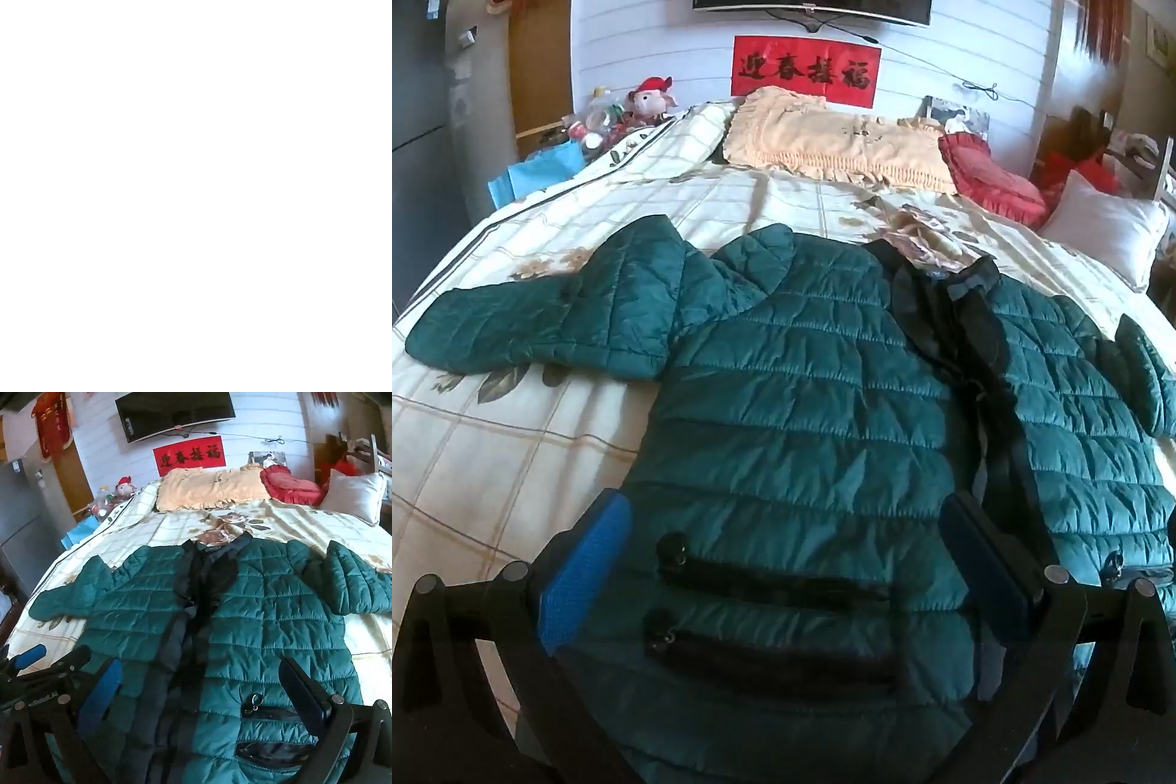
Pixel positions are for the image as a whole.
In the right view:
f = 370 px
With the bed @ column 488, row 435 set to zero depth, the red cushion @ column 992, row 176 sits at 23.7 inches.
In the comparison between the cream pillow @ column 833, row 141 and the spot at pixel column 581, row 667, the closer to the camera is the spot at pixel column 581, row 667.
The segment joining the cream pillow @ column 833, row 141 and the red cushion @ column 992, row 176 has a length of 19.0 inches.
In this photo, of the spot at pixel column 640, row 111 and the spot at pixel column 1045, row 499, the more distant one is the spot at pixel column 640, row 111.
Of the spot at pixel column 1071, row 400 and the spot at pixel column 562, row 154, the one sitting further away is the spot at pixel column 562, row 154.
Looking through the camera, the spot at pixel column 689, row 499 is about 7.4 inches away.
By my estimate, the spot at pixel column 604, row 503 is 3.6 inches from the camera.
